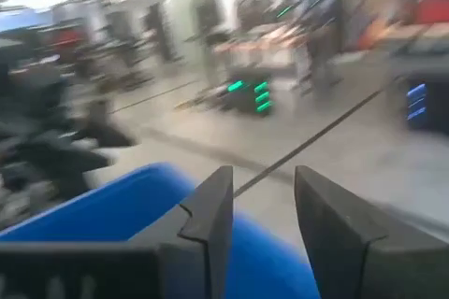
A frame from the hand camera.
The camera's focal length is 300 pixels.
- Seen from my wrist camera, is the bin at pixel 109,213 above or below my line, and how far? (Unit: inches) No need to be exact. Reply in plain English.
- To bring the jaws onto the bin at pixel 109,213 vertically in the wrist view, the gripper should travel 8 inches down.
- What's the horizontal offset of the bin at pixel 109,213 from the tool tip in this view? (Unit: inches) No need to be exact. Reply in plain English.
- In the left-right direction, the bin at pixel 109,213 is displaced from the claw by 8 inches to the left.
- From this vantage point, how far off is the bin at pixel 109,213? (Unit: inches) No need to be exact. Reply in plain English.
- Looking through the camera, the bin at pixel 109,213 is about 18 inches away.
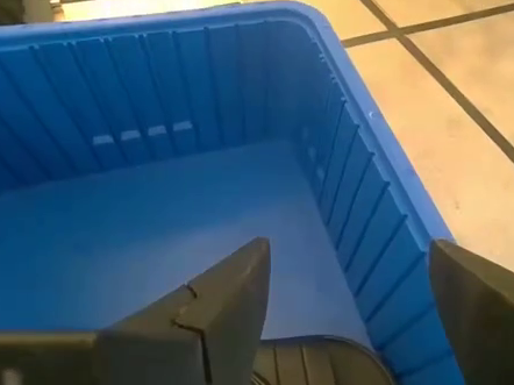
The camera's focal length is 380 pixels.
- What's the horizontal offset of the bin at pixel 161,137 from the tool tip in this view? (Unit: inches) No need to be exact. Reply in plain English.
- In the left-right direction, the bin at pixel 161,137 is displaced from the claw by 8 inches to the left.
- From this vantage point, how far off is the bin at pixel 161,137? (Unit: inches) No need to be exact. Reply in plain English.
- Looking through the camera, the bin at pixel 161,137 is about 19 inches away.
